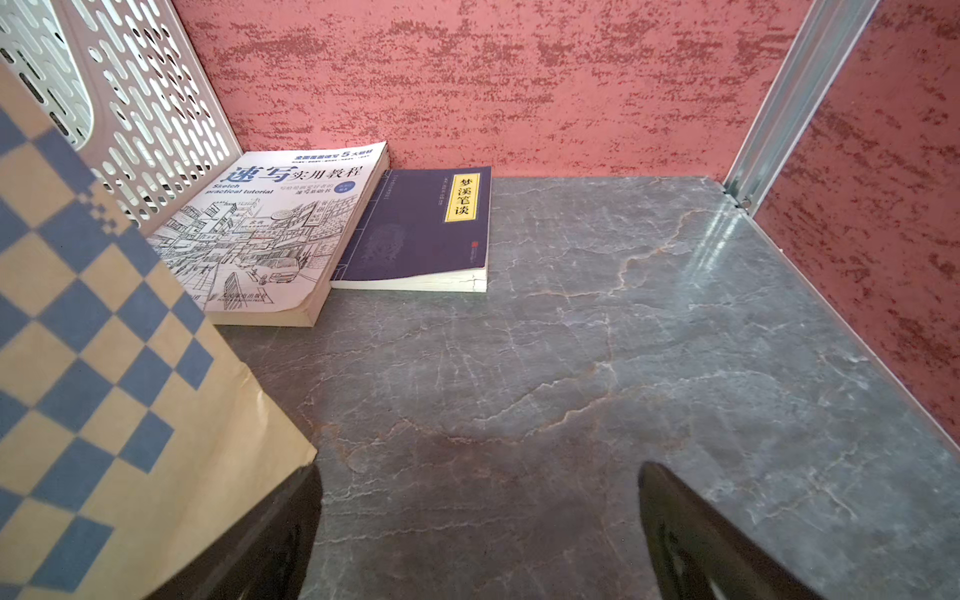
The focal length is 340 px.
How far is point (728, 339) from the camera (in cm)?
23.6
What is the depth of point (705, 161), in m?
0.411
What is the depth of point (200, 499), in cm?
11.1
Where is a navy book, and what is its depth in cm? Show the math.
Position in the image: (418, 242)
Edge pixels: (357, 226), (488, 229)
Apparent span = √((488 − 357)² + (229 − 226)²) = 131 px
True span ≈ 12.7 cm
Distance = focal length × true span ÷ apparent span = 340 × 12.7 ÷ 131 = 33.0 cm
